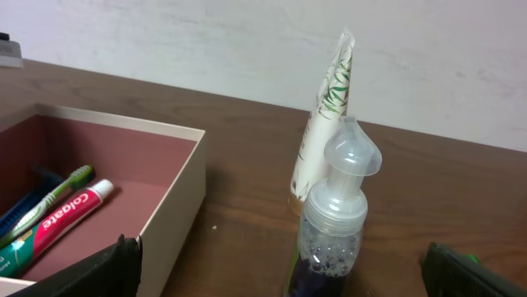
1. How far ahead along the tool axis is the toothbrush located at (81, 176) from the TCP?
7.9 inches
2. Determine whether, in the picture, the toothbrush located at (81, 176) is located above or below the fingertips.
Above
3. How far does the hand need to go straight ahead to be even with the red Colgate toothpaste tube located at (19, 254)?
4.3 inches
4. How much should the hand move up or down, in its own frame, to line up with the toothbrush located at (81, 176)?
3.0 inches down
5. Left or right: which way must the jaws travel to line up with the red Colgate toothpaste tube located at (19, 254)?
Left
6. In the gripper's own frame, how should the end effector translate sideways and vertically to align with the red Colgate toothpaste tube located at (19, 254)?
8.6 inches to the left, 3.9 inches down
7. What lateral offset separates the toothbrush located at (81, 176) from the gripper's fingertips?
8.6 inches to the left
